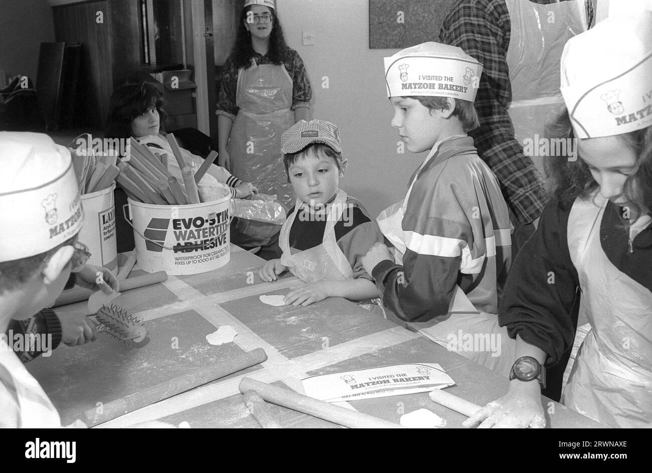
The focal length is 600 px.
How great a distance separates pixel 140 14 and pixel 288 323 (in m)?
2.45

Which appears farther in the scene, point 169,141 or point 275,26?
point 275,26

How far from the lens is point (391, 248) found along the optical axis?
5.34ft

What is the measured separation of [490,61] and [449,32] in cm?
16

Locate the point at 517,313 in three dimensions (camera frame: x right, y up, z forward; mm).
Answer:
(350, -142, 1092)

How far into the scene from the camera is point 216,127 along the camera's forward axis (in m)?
3.73

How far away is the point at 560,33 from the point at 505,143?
2.31 feet

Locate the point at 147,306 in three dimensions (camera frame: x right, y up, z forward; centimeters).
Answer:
(-40, -16, 134)

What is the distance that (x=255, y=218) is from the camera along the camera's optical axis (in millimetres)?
2428

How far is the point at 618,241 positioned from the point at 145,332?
0.88 meters

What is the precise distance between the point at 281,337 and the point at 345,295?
28cm

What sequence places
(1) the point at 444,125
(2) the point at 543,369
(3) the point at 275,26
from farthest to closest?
1. (3) the point at 275,26
2. (1) the point at 444,125
3. (2) the point at 543,369

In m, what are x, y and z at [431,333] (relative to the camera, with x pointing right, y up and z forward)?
(0.24, -0.23, 1.39)

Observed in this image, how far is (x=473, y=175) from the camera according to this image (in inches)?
52.7

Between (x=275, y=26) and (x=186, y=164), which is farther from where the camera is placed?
(x=275, y=26)

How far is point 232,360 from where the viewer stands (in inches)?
40.3

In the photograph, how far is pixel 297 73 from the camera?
11.0 ft

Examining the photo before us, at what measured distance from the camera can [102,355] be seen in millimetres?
1121

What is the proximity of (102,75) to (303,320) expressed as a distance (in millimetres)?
2050

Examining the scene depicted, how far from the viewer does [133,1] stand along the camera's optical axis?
10.00 feet

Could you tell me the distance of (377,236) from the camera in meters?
1.62
